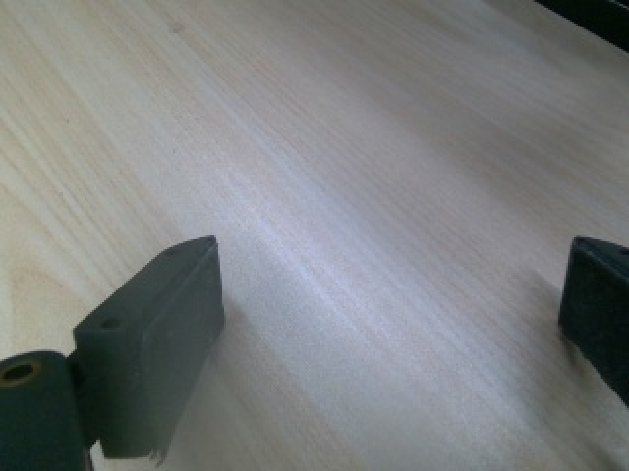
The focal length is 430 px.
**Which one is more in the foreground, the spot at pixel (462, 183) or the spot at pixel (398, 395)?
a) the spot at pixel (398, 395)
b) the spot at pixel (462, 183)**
a) the spot at pixel (398, 395)

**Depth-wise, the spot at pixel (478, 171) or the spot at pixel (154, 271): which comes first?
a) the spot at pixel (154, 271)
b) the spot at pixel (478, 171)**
a) the spot at pixel (154, 271)

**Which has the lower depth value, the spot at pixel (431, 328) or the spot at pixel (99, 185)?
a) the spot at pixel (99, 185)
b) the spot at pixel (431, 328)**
b) the spot at pixel (431, 328)

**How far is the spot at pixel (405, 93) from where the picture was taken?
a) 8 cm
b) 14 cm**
b) 14 cm

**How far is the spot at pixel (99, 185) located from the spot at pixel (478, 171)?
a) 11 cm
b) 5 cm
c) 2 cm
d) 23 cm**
a) 11 cm

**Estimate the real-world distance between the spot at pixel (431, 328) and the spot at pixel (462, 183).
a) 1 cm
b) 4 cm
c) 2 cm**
b) 4 cm

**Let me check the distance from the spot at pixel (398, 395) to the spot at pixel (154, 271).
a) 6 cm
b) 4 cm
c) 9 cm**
a) 6 cm

